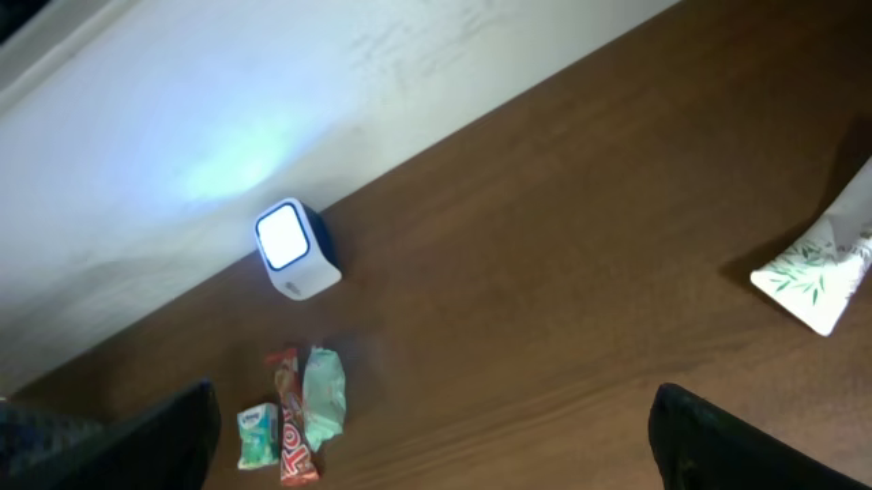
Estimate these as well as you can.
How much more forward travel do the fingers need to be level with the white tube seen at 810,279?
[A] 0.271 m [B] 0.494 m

A

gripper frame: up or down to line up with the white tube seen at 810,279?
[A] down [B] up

A

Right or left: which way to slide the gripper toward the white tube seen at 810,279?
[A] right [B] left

A

